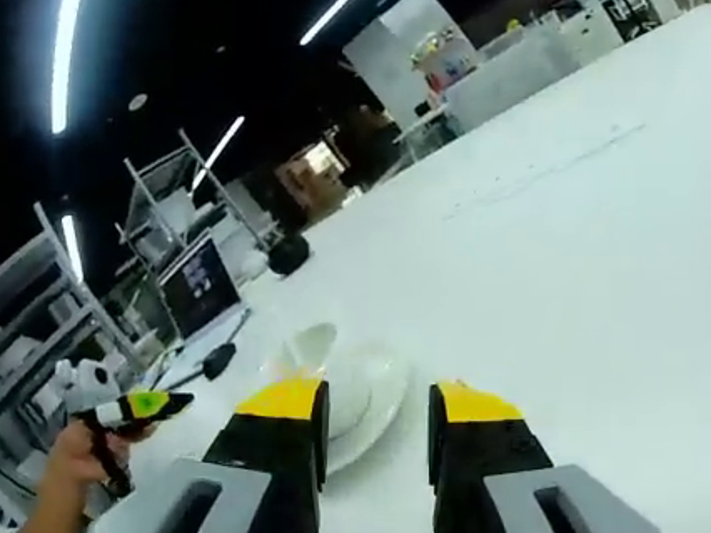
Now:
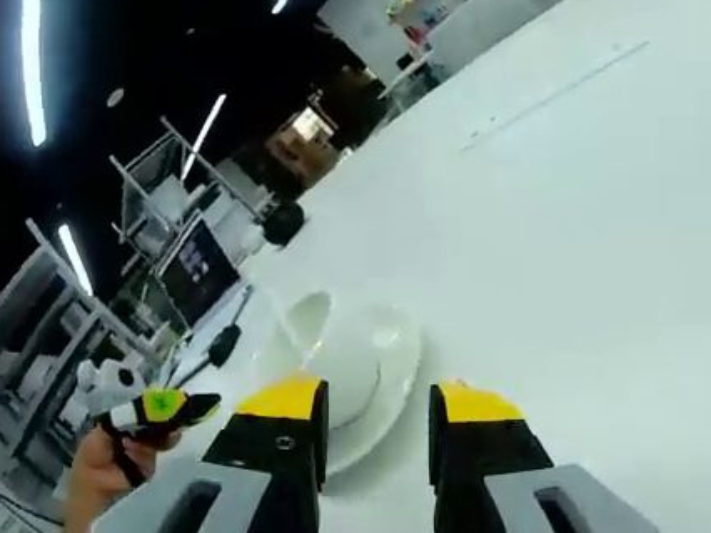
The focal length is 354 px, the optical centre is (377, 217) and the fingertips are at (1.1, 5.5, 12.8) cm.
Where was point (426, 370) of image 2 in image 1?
[410, 404]
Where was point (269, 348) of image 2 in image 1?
[276, 362]
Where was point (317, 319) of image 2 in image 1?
[325, 344]
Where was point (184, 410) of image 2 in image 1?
[166, 407]
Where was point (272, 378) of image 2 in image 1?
[273, 380]
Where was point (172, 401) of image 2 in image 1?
[157, 401]
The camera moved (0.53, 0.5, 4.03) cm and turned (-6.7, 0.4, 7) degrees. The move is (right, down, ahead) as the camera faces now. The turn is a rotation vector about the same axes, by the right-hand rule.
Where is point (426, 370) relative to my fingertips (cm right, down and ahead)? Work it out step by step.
Match in image 1: (410, 404)
Lens distortion: too large to triangulate
Depth ~ 20.8 cm
Right of the camera ~ 3.1 cm
Down from the camera ~ 9.7 cm
From the fingertips = (right, down, depth) - fingertips = (3.1, 9.7, 20.8) - (1.1, 5.5, 12.8) = (2.0, 4.2, 8.0) cm
If I closed now, would that point be between the fingertips? no
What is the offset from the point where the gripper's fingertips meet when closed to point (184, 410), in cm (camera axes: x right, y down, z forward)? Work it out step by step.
Match in image 1: (166, 407)
Lens distortion: too large to triangulate
Depth ~ 24.0 cm
Right of the camera ~ -16.8 cm
Down from the camera ~ 16.8 cm
From the fingertips = (right, down, depth) - fingertips = (-16.8, 16.8, 24.0) - (1.1, 5.5, 12.8) = (-17.9, 11.3, 11.2) cm
If I closed now, would that point be between the fingertips? no
